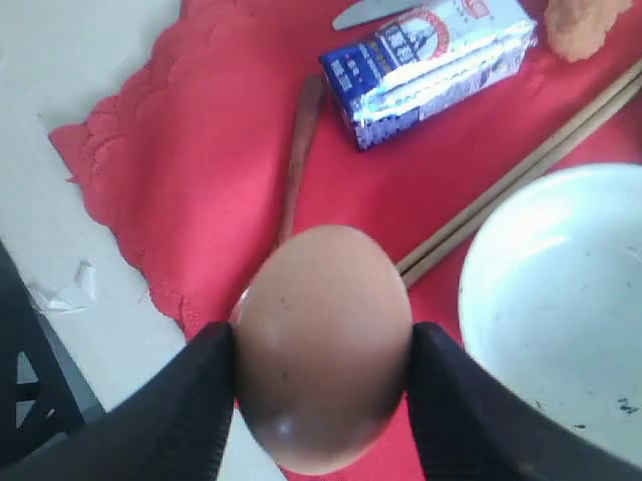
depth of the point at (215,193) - 301 mm
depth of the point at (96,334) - 307 mm
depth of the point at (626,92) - 274 mm
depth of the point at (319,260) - 106 mm
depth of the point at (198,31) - 330 mm
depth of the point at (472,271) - 224 mm
